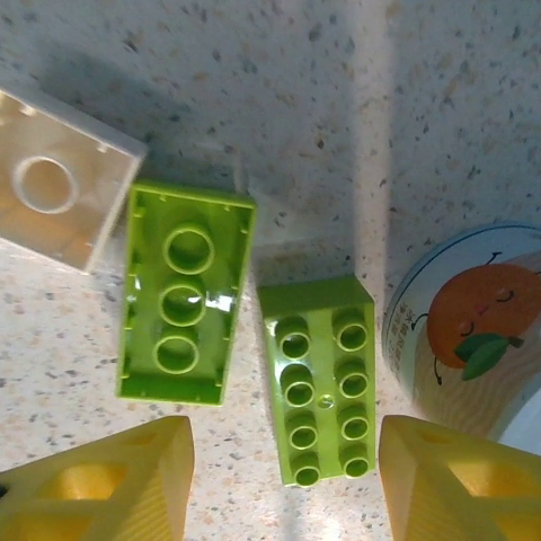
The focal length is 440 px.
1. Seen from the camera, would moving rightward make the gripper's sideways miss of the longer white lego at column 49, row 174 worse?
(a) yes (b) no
a
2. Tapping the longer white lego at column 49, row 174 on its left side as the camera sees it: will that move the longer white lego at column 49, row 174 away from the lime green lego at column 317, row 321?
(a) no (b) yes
a
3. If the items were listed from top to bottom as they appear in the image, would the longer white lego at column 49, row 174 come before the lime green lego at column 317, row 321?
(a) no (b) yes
b
